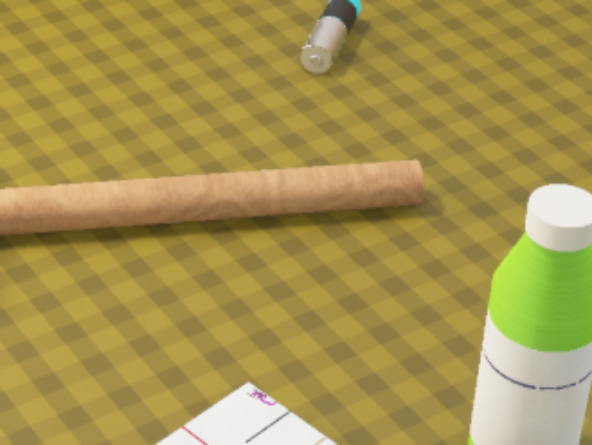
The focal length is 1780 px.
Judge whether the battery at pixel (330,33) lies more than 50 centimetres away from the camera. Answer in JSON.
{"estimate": true}
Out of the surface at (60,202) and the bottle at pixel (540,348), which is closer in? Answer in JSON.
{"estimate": "bottle at pixel (540,348)"}
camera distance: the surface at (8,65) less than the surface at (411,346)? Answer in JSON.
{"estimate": false}
